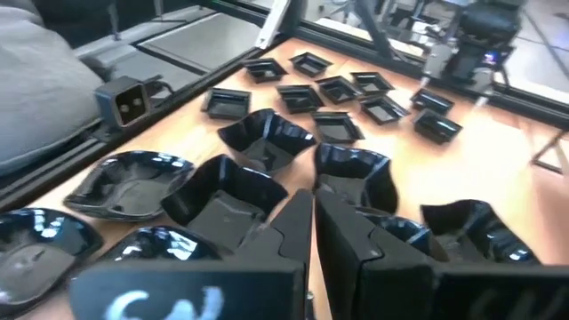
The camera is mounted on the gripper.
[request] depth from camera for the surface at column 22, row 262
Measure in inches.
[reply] 8.1 in
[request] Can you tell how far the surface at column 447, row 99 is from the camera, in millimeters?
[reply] 534 mm
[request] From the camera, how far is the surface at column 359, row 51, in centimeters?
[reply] 58.4 cm
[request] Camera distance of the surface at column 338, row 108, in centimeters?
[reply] 45.0 cm
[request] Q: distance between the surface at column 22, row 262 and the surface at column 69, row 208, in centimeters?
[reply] 5.0 cm
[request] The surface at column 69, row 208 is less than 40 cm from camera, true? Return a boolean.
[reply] true
